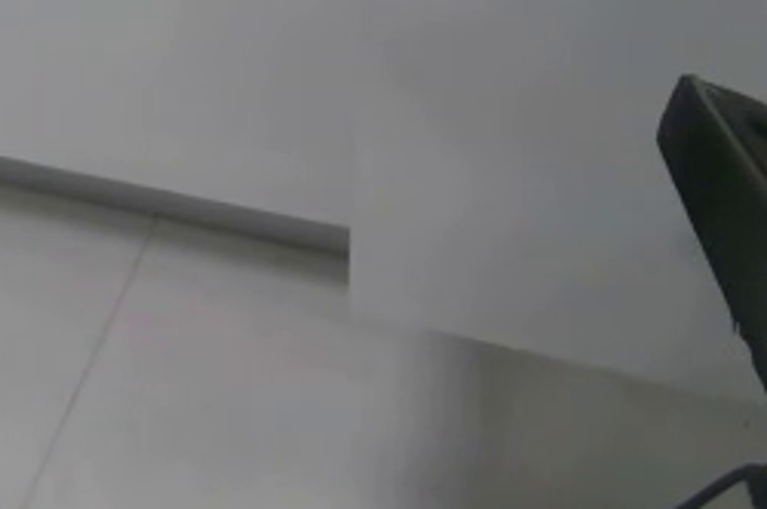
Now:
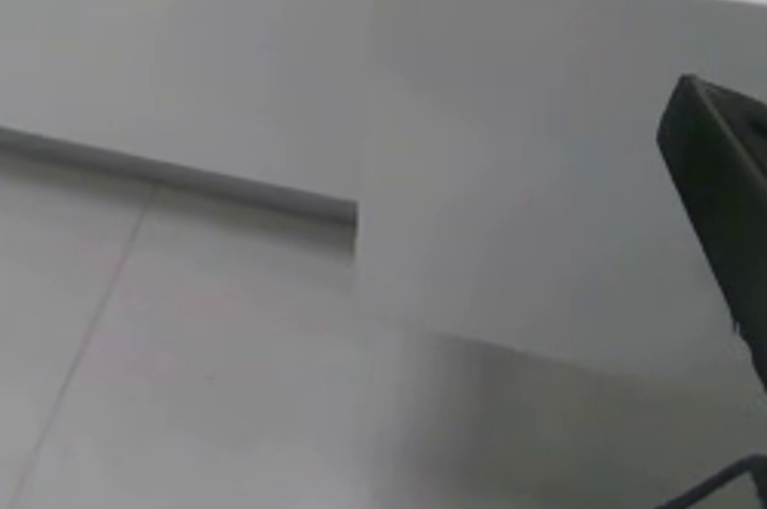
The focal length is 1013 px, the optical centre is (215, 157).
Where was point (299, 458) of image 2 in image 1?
[298, 485]
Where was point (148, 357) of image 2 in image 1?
[148, 385]
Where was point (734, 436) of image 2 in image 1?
[729, 448]
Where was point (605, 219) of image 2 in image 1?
[590, 207]
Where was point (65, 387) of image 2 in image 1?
[66, 416]
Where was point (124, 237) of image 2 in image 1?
[125, 269]
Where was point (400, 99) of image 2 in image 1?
[391, 89]
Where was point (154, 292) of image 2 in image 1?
[155, 322]
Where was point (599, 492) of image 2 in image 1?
out of view
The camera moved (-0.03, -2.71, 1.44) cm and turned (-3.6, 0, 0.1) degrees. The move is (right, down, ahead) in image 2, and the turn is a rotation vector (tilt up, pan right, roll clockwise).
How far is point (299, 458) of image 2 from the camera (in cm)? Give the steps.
Same point in image 1: (298, 485)
Lens distortion: small
Corrected for the turn = (298, 485) rotated by (3.6, 0, -0.1) degrees = (297, 416)
Shift in y = 416 − 458 = -42 px
Pixels from centre = 416 − 157 = 259 px
Depth = (focal length × move down − pixels from centre × move ahead) ÷ shift = (1013 × (-2.71) − 259 × 1.44) ÷ (-42) = (-2745.23 − 372.96) ÷ (-42) = -3118.19 ÷ (-42) = 74.2 cm
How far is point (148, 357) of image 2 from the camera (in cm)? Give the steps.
Same point in image 1: (148, 385)
Lens distortion: small
Corrected for the turn = (148, 385) rotated by (3.6, 0, -0.1) degrees = (149, 319)
Shift in y = 319 − 357 = -38 px
Pixels from centre = 319 − 157 = 162 px
Depth = (focal length × move down − pixels from centre × move ahead) ÷ shift = (1013 × (-2.71) − 162 × 1.44) ÷ (-38) = (-2745.23 − 233.28) ÷ (-38) = -2978.51 ÷ (-38) = 78.4 cm
